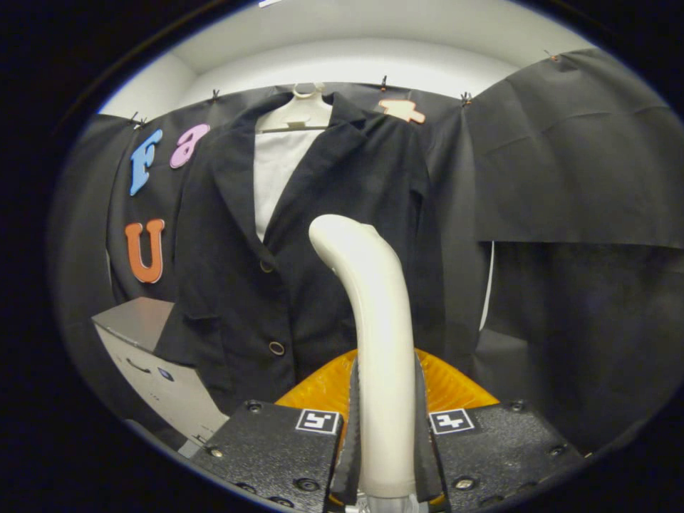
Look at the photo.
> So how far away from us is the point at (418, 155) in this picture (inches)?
approximately 12.2 in
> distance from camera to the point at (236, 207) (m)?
approximately 0.265 m
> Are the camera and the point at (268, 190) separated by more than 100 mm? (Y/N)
Y
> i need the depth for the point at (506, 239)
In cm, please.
approximately 55.4 cm
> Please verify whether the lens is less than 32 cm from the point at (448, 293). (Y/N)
N
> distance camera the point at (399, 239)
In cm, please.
approximately 28.9 cm
